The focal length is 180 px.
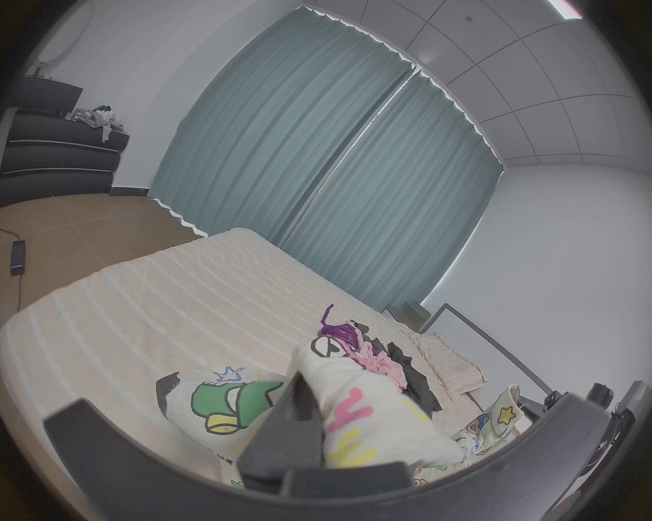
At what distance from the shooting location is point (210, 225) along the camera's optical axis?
1.540 metres

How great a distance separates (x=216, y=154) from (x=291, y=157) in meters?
0.729

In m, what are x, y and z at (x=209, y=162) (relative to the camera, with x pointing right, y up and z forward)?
(-1.108, 0.934, 1.352)

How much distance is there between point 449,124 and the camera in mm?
1390

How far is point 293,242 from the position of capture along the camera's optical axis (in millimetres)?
1616

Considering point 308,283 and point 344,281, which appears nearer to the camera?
point 308,283

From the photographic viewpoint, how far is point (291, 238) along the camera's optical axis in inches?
63.20

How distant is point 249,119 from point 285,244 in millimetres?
1241

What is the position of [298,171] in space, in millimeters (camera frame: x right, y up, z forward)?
(-238, 791, 1451)

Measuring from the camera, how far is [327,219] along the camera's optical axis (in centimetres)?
158.8

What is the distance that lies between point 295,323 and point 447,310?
1658 mm

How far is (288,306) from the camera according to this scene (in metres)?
0.709

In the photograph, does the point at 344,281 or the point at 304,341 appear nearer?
the point at 304,341

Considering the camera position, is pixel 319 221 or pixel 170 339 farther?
pixel 319 221

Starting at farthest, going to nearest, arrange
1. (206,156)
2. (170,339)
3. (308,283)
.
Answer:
(206,156)
(308,283)
(170,339)

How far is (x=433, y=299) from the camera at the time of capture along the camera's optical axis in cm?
181.4

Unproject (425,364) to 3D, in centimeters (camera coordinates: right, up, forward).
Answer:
(68.8, -71.7, 100.5)

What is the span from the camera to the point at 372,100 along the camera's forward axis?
50.60 inches

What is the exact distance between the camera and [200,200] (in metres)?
1.459

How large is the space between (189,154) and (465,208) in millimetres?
3007

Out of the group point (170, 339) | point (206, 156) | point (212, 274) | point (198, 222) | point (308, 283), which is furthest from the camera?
point (198, 222)

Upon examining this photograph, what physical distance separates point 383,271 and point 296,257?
0.896 metres

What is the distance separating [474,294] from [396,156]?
1.535 metres
